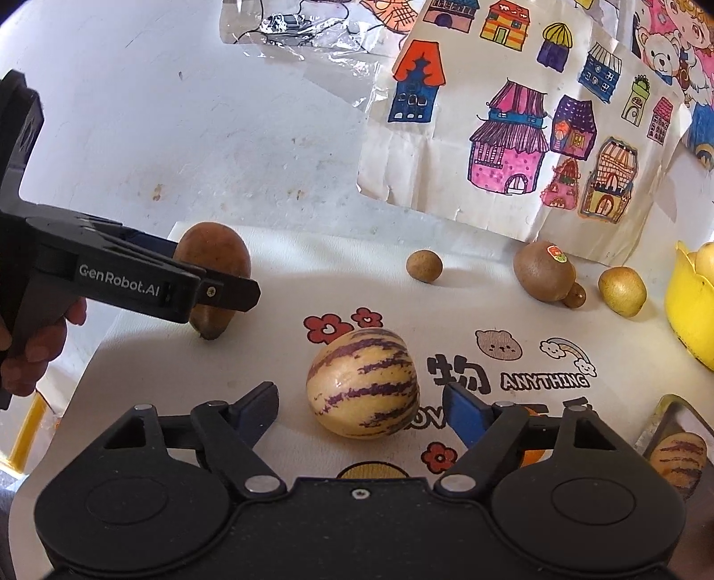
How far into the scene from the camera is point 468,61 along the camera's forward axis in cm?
21.4

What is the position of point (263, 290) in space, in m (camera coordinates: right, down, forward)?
(-0.070, -0.012, 0.233)

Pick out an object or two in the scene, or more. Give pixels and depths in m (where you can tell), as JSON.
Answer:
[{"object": "striped melon", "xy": [677, 460]}, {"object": "small orange", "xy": [533, 455]}, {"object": "small brown longan", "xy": [424, 267], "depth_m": 0.267}, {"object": "metal tray", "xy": [665, 420]}]

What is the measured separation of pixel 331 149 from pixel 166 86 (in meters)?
0.173

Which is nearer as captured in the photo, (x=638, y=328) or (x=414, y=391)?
(x=414, y=391)

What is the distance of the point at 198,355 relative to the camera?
0.176 m

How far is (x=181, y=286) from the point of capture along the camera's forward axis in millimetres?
120

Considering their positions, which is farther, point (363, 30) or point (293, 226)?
point (293, 226)

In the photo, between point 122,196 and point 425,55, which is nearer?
point 425,55

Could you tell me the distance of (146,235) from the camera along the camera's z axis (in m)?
0.196

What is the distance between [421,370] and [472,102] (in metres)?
0.227

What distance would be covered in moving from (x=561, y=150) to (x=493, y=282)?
152mm

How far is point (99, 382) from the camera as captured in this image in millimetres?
143

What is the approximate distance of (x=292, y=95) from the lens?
9.36 inches

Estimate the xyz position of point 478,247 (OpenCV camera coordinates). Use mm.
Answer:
(121, -61, 324)

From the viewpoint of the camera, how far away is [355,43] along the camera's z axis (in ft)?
0.692

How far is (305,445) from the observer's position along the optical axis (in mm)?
146

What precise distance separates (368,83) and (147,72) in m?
0.210
